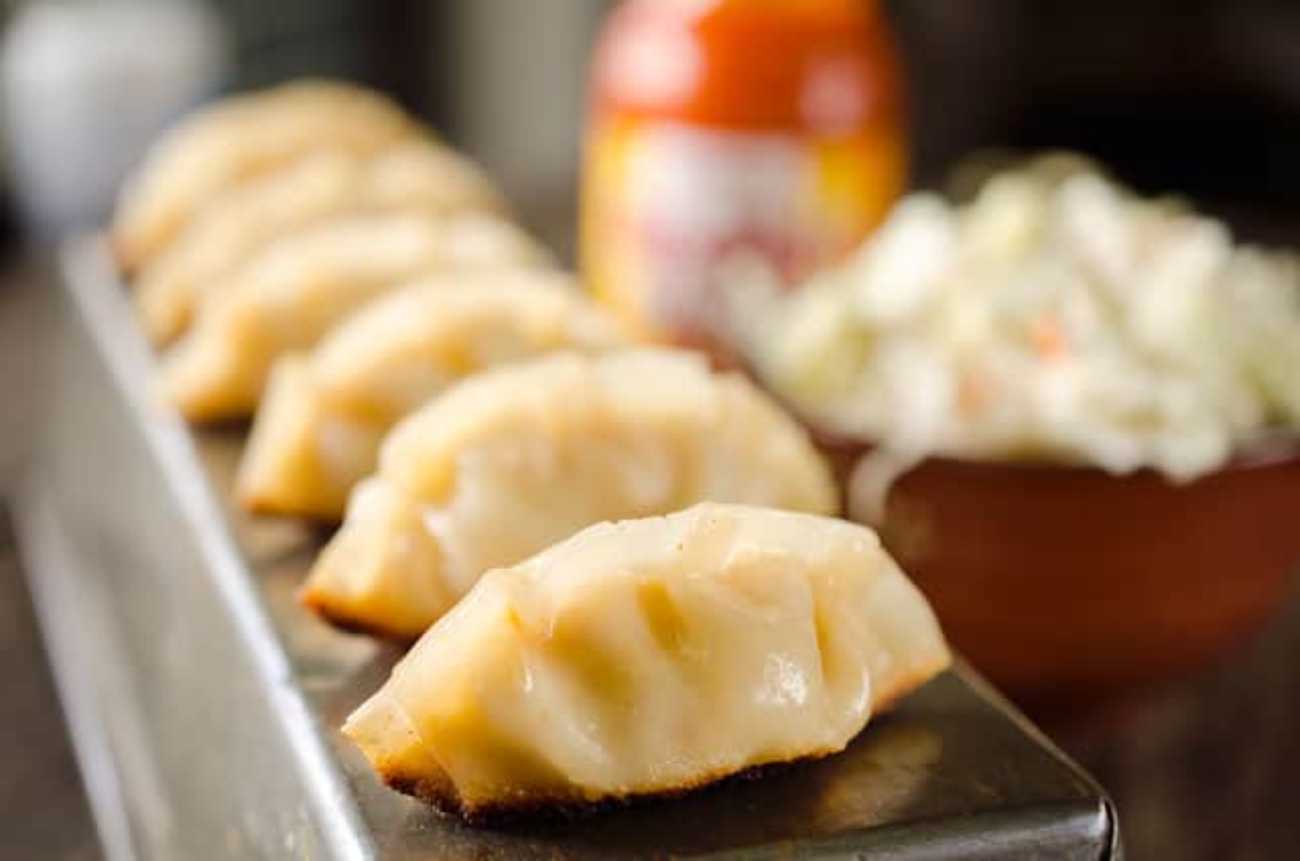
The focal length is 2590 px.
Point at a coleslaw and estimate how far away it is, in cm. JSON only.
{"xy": [1043, 332], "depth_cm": 52.0}
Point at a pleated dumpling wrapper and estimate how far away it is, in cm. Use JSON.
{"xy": [653, 663], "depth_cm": 30.0}
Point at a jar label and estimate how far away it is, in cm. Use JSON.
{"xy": [722, 214], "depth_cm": 58.0}
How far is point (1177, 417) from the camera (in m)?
0.481
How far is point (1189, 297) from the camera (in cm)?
52.0
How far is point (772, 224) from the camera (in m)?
0.581
